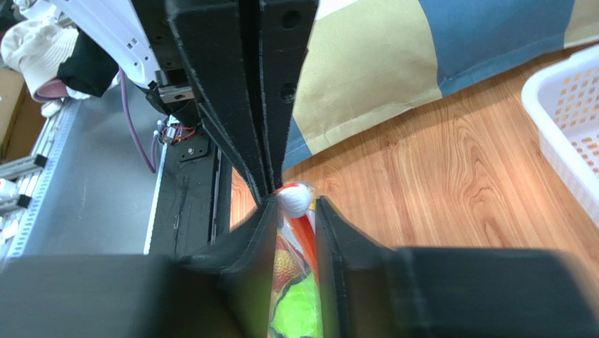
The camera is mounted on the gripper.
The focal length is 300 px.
viewer distance to the white slider @ (295,200)	15 centimetres
the spot at (415,77) camera depth	39 centimetres
distance camera to the spot at (256,48)	12 centimetres
lens-to-spot at (505,55) distance	39 centimetres
distance between the white slider @ (295,200) and the spot at (415,77)	32 centimetres
the spot at (232,204) vs the spot at (414,223) nearer camera	The spot at (414,223)
